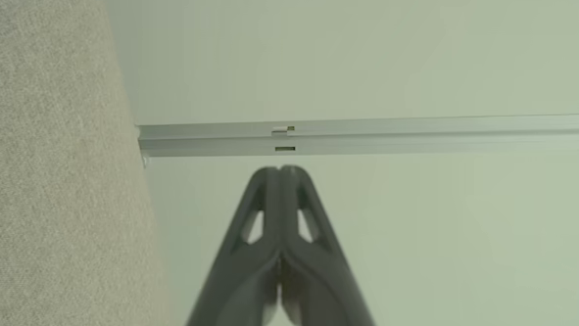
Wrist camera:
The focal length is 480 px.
<question>Is the point at column 86, row 100 farther from the camera than the point at column 486, row 275, or is it the other way around?</question>
<answer>the point at column 486, row 275</answer>
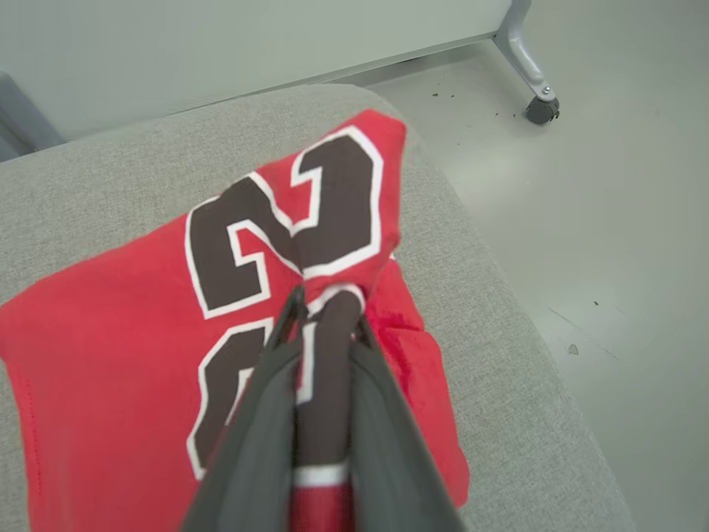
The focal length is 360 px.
<question>Is the point at column 543, row 151 farther from the camera than the point at column 481, row 326, or is it the other way around?</question>
<answer>the point at column 543, row 151</answer>
